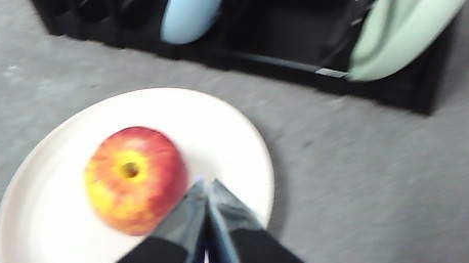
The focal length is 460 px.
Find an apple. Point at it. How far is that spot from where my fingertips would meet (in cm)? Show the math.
Where the fingertips would meet: pixel (207, 194), depth ≈ 13.4 cm
Apple: pixel (134, 175), depth ≈ 30.2 cm
Ahead = object depth - fingertip depth = 30.2 - 13.4 = 16.8 cm
Right of the fingertips ≈ -4.8 cm
Down from the fingertips ≈ 2.0 cm
Straight-line distance = √(ahead² + right² + down²) = √(16.8² + (-4.8)² + 2.0²) = 17.6 cm
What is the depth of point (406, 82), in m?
0.357
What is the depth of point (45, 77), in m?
0.468
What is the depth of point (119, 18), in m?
0.462
